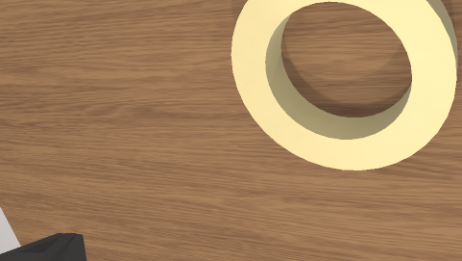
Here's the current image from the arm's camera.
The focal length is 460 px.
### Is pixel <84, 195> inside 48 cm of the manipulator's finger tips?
yes

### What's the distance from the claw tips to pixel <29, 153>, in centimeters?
36.8

